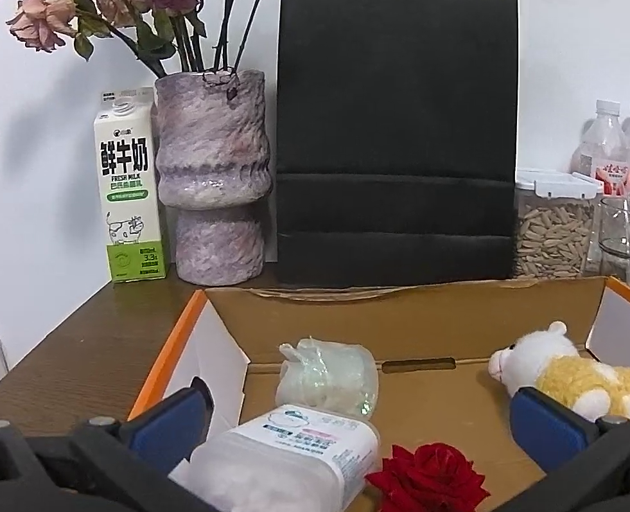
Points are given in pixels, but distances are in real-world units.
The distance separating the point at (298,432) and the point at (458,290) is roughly 18 centimetres.
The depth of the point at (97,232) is 66 centimetres.
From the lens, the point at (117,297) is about 52 centimetres away.
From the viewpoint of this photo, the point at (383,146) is 48 centimetres away.
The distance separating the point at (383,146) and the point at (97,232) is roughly 44 centimetres.
